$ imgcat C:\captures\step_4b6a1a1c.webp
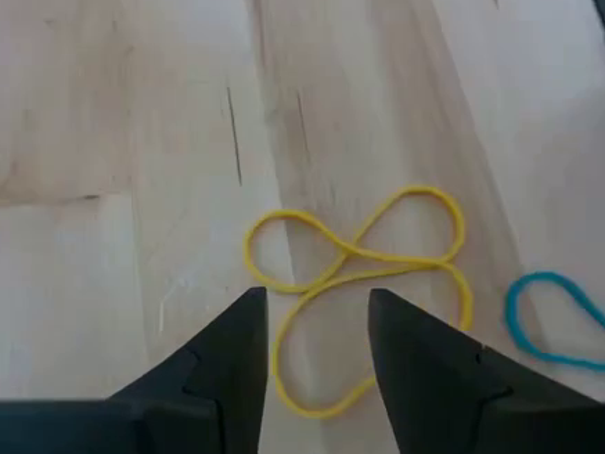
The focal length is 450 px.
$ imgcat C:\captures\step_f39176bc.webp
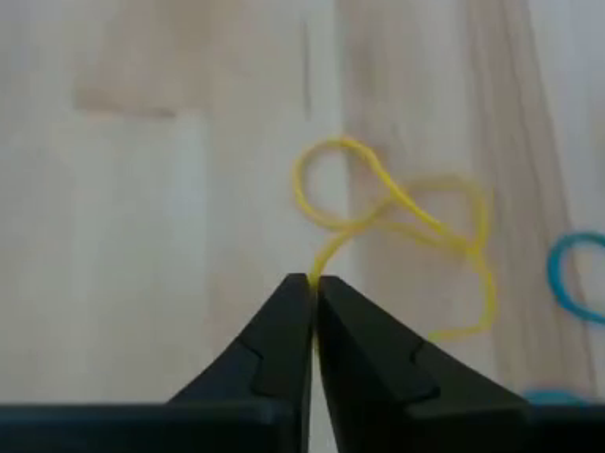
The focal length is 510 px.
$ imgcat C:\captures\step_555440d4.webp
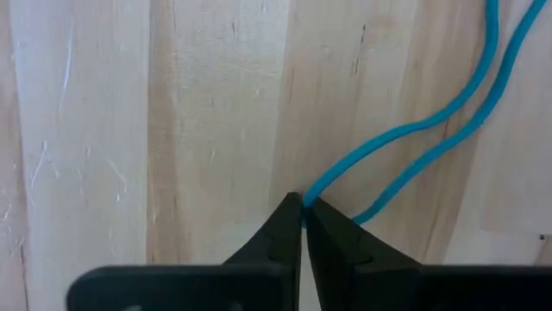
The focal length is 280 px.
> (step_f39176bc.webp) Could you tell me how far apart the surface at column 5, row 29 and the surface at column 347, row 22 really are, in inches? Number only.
4.5
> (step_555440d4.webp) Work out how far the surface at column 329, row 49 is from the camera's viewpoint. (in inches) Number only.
3.2
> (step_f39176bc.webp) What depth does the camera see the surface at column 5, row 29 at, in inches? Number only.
6.3
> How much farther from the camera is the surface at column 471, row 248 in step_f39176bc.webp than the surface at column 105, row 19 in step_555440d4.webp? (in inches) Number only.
3.7
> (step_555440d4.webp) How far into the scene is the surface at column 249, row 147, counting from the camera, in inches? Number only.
3.5
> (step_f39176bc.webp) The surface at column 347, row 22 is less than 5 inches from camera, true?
No
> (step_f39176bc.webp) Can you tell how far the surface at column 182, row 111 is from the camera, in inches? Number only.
6.5
